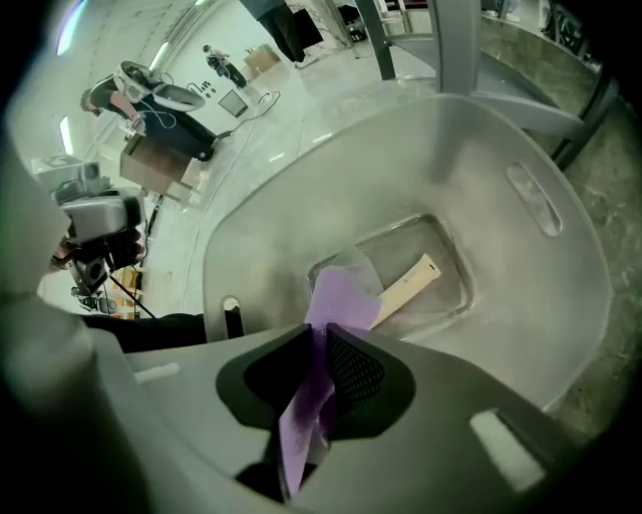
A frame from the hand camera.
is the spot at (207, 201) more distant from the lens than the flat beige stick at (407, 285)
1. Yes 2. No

1

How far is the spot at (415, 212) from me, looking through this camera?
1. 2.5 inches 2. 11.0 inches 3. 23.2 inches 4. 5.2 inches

2

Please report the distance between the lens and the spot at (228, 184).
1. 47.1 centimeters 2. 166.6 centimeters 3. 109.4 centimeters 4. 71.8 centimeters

4

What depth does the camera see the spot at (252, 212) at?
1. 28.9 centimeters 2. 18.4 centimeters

2

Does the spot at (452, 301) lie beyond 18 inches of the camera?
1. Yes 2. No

2

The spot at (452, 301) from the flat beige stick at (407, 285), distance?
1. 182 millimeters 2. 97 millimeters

2

